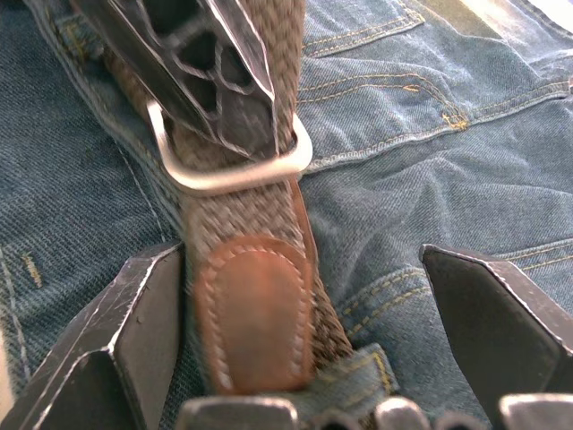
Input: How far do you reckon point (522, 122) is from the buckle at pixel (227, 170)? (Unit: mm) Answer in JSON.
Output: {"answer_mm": 229}
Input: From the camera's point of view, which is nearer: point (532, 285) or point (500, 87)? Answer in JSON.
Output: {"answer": "point (532, 285)"}
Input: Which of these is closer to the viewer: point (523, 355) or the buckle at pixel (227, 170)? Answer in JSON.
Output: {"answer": "point (523, 355)"}
